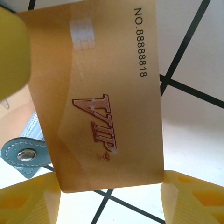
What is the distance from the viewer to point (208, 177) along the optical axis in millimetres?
130

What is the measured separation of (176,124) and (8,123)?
12.0 cm

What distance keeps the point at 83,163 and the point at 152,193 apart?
0.259 feet

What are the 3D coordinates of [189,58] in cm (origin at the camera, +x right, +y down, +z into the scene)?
(4.7, -3.2, 11.2)

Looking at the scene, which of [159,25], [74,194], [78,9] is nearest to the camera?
[78,9]

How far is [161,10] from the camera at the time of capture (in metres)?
0.108

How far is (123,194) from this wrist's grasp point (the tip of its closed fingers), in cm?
6.1

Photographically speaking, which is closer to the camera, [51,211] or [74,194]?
[51,211]

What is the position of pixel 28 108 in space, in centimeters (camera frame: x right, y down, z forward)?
(-5.9, -0.2, 12.7)

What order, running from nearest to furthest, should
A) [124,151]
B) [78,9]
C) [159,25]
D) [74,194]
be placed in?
1. [78,9]
2. [124,151]
3. [159,25]
4. [74,194]

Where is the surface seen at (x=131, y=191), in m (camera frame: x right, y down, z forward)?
(0.015, 0.062, 0.143)

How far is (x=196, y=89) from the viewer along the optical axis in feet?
0.381

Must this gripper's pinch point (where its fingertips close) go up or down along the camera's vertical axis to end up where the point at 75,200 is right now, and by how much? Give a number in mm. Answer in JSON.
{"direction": "down", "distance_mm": 39}

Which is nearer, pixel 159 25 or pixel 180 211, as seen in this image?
pixel 180 211

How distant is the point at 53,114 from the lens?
78mm

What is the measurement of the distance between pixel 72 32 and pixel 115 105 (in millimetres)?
32

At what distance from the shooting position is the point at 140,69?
72mm

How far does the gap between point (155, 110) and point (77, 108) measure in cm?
3.3

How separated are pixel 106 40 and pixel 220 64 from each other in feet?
0.258

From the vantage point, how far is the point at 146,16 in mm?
66

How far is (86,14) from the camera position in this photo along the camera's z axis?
65 millimetres

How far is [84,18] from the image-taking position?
0.065m

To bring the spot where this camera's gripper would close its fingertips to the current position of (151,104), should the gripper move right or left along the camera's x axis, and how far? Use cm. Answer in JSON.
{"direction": "right", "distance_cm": 1.7}

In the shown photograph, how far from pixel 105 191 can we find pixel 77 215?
1.51 inches

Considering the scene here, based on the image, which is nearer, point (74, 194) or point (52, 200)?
point (52, 200)

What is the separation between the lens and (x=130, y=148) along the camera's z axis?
84mm

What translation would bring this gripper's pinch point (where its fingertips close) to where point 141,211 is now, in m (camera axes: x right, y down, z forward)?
(0.024, 0.044, 0.053)
